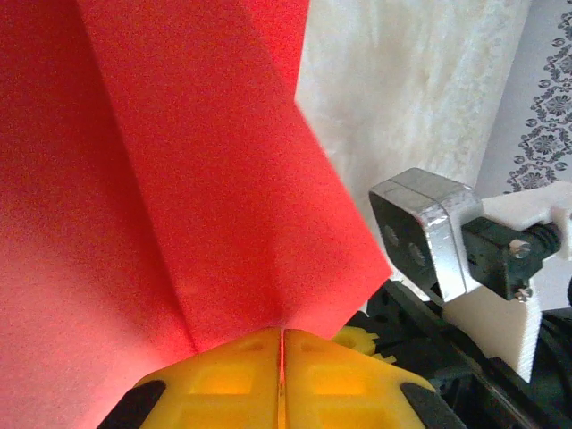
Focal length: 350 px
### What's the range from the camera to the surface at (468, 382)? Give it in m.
0.129 m

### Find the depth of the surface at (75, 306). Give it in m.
0.074 m

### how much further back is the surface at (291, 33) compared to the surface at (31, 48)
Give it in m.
0.038 m

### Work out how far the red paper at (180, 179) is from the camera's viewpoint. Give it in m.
0.072 m

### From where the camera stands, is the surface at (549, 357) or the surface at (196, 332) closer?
The surface at (196, 332)

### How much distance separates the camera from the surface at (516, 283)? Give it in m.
0.108 m

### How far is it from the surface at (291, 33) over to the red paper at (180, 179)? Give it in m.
0.053 m

